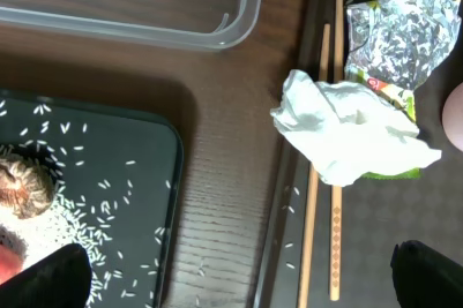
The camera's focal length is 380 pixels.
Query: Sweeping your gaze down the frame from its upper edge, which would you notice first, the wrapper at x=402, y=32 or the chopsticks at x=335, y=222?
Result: the wrapper
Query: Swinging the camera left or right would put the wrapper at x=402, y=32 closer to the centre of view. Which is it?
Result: right
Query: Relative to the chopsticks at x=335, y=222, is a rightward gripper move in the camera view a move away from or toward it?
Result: toward
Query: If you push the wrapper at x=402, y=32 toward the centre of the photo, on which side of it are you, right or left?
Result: right
